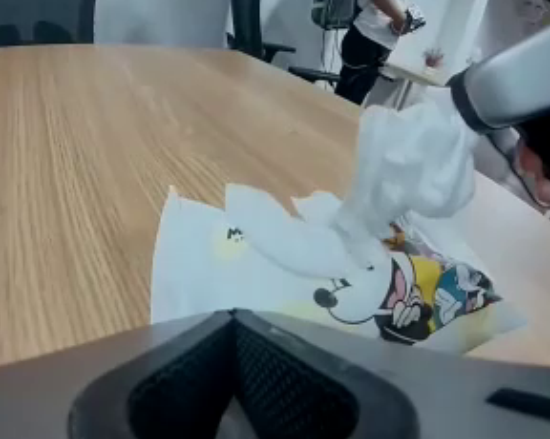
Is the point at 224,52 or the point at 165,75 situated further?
the point at 224,52

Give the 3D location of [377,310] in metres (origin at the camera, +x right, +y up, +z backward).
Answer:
(0.047, -0.042, -0.133)

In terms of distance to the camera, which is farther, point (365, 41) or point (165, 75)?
point (365, 41)

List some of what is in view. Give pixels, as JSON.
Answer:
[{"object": "pack", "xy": [218, 256]}, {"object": "wet wipe", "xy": [415, 167]}]

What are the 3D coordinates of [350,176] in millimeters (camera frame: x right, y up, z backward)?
(72, 40, -272)

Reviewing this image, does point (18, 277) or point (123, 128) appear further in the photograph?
point (123, 128)

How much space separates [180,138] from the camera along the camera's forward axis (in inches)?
9.55

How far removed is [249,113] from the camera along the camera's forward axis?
0.334 metres

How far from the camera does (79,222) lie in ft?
0.459

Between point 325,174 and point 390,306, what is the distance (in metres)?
0.156

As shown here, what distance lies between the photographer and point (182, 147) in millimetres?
231

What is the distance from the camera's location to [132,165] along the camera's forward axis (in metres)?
0.193

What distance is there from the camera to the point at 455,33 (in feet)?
8.346

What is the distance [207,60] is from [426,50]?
308.0 centimetres

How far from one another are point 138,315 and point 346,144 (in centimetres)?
29.5

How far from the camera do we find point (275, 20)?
1.518 m

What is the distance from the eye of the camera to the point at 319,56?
1.928m

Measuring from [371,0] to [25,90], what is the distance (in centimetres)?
162.4
